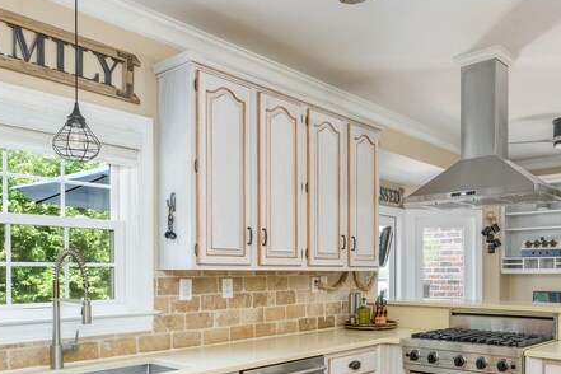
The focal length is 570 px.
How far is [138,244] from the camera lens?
9.52ft

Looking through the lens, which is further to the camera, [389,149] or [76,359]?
[389,149]

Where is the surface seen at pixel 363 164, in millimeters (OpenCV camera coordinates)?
(577, -154, 4043)

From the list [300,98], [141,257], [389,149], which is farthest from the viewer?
[389,149]

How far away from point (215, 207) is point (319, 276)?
4.74ft

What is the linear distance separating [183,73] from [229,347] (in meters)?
1.48

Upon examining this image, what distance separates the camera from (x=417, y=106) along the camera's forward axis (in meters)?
4.80

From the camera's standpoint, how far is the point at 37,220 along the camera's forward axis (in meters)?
2.57

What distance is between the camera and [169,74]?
117 inches

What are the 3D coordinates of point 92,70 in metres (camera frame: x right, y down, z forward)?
(-0.91, -0.56, 2.77)

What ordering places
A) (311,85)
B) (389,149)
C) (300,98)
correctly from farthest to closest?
1. (389,149)
2. (311,85)
3. (300,98)

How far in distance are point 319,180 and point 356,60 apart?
2.66 feet

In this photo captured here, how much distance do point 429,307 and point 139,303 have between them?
2.22 m

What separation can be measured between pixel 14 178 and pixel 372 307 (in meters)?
2.85

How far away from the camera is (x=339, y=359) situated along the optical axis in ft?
10.6

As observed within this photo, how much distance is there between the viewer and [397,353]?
142 inches

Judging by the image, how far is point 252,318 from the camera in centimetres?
350

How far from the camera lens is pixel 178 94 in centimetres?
293

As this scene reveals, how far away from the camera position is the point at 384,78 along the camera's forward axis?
4.09 meters

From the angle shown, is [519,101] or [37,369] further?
[519,101]

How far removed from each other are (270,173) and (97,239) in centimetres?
102

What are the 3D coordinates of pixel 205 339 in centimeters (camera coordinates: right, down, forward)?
(-42, 85, 317)
